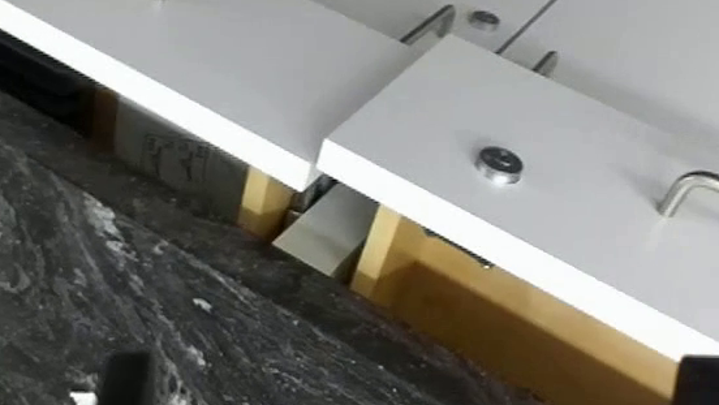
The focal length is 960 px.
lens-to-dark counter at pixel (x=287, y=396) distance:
51 cm
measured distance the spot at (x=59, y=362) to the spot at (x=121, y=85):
19 cm
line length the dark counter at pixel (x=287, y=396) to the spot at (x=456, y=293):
12 cm
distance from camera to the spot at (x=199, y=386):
54 cm
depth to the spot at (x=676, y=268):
48 cm
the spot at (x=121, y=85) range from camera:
54 cm
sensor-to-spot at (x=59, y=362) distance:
60 cm
